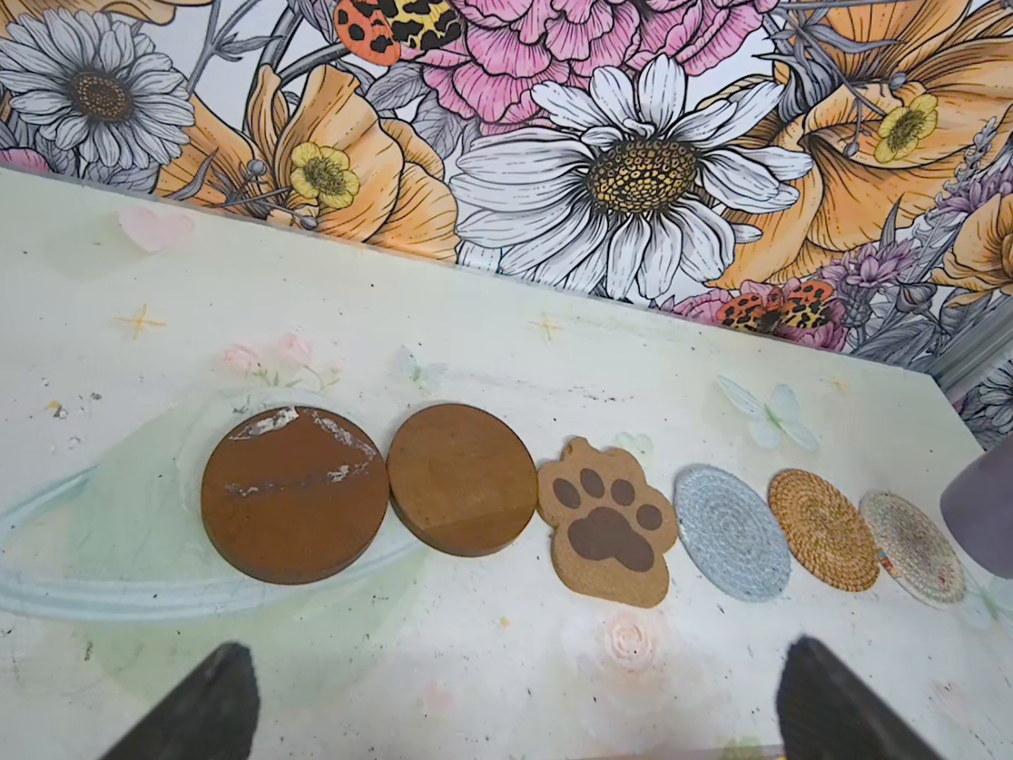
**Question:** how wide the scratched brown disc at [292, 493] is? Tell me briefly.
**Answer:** For the scratched brown disc at [292, 493], the width is 10.8 cm.

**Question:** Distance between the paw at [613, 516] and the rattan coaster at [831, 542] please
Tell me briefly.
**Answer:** The paw at [613, 516] and the rattan coaster at [831, 542] are 21.7 cm apart.

